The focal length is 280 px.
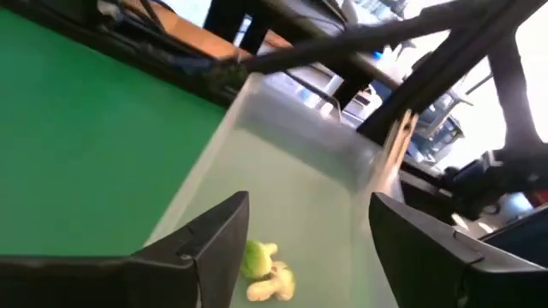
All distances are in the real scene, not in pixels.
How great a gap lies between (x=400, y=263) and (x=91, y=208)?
0.630 ft

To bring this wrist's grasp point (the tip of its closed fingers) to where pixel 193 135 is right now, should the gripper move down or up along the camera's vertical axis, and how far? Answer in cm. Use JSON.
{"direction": "up", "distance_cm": 4.0}

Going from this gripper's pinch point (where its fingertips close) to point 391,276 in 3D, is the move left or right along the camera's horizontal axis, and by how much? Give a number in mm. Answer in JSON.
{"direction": "right", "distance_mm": 25}

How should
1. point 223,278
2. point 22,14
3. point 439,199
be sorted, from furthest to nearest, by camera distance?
point 439,199 → point 22,14 → point 223,278

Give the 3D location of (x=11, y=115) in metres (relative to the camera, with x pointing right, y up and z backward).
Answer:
(-0.191, 0.029, -0.198)

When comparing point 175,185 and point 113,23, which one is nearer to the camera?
point 175,185

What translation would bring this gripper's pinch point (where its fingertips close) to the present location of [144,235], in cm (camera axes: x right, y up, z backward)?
(-10.2, -3.6, -8.1)

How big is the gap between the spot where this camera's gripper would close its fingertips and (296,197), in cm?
18.5

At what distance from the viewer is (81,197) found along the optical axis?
186 millimetres

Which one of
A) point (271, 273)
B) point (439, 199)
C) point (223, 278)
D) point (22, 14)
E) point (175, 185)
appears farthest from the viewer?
point (439, 199)

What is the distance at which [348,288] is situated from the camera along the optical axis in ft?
0.817

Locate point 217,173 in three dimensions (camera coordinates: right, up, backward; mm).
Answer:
(-54, -15, -257)

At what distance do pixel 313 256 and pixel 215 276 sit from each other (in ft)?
0.651

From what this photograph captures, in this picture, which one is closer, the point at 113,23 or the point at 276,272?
the point at 276,272

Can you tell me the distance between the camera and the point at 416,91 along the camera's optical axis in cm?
30.6

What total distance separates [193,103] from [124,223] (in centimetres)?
16.1

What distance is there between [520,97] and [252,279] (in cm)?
41.6

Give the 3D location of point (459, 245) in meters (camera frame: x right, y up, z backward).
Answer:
(0.043, -0.021, -0.065)

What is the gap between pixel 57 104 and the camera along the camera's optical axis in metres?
0.222

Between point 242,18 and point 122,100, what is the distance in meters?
0.366

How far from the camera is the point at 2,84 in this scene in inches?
8.25

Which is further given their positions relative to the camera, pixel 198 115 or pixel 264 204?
pixel 198 115

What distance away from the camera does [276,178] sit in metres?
0.294

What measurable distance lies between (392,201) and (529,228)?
1.624 meters

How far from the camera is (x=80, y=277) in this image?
34mm

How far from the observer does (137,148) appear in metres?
0.234

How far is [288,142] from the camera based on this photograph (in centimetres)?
32.9
